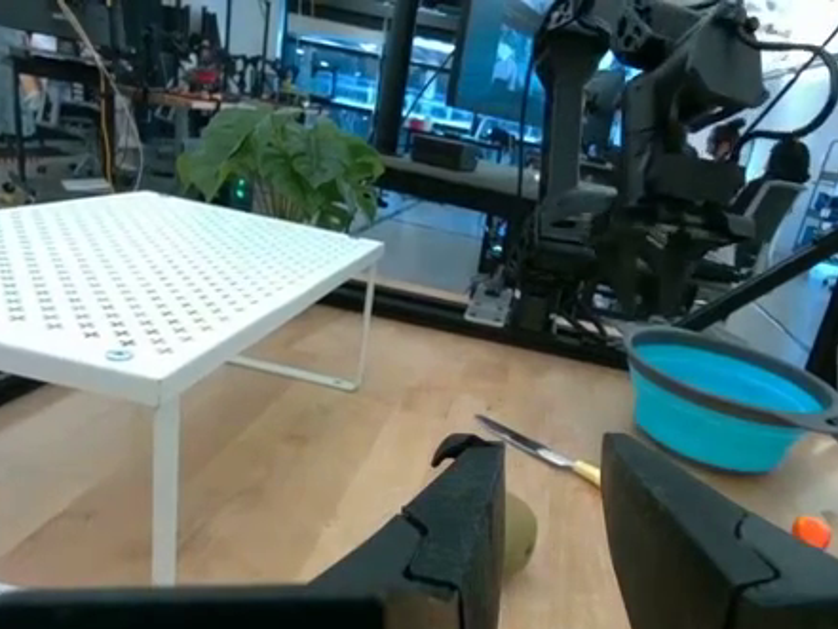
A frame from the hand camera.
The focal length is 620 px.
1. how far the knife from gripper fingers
40.3 centimeters
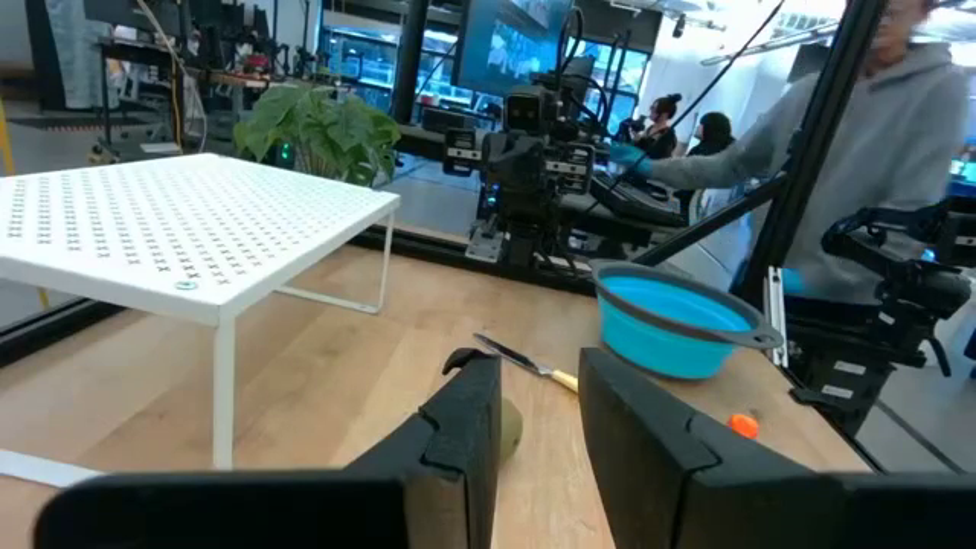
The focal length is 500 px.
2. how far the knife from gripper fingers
39.4 centimeters
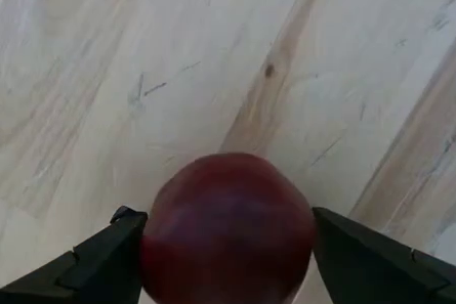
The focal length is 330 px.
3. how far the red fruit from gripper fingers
3.1 centimeters
